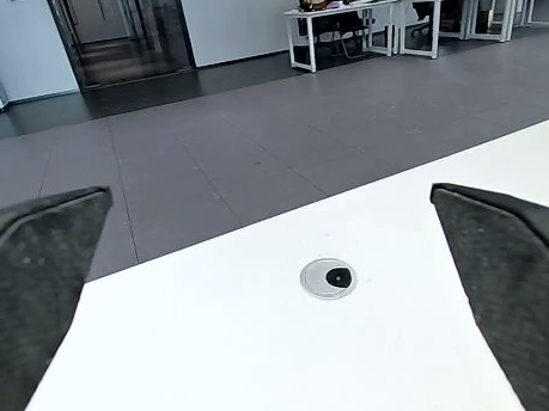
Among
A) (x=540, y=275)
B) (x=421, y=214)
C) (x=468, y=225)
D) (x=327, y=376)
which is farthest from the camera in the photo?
(x=421, y=214)

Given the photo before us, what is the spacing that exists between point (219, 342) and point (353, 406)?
127mm

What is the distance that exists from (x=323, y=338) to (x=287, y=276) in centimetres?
8.8

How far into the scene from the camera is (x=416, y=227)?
1.447 feet

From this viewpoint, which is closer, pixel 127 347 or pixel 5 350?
pixel 5 350

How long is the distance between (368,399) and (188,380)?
144 millimetres

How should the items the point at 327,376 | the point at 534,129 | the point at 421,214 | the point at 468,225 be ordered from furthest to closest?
the point at 534,129, the point at 421,214, the point at 327,376, the point at 468,225

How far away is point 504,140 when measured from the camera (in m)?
0.62

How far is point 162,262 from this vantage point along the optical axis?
1.467ft

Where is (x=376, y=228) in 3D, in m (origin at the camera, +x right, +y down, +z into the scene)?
(0.128, 0.029, 0.449)

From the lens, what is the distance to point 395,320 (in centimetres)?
33.0

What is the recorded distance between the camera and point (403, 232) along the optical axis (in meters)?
0.43

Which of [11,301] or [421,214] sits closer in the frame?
[11,301]

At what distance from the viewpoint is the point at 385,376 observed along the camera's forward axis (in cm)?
28.7

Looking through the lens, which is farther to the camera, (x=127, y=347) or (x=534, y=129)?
(x=534, y=129)

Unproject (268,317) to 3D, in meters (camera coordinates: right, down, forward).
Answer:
(-0.005, 0.106, 0.353)

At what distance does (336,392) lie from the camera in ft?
0.93

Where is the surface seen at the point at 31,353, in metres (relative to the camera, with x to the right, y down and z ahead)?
(-0.044, 0.027, 0.071)

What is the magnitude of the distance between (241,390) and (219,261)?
6.55 inches

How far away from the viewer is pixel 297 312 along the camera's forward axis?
0.35m

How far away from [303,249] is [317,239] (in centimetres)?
2.5

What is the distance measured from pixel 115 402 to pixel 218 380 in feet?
0.26

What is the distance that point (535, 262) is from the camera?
59 mm
